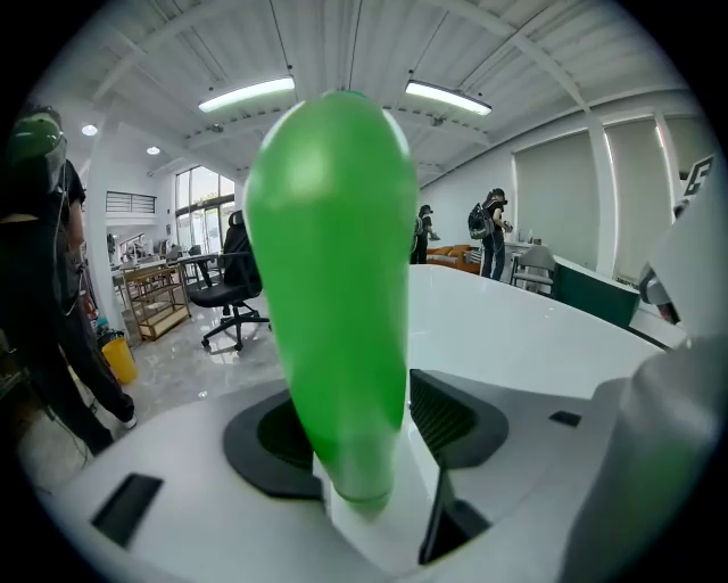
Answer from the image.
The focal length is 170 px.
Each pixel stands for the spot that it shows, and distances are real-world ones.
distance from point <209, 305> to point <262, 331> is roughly 0.52 metres
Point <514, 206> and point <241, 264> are 4.06 metres apart.
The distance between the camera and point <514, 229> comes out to 2.45 metres.
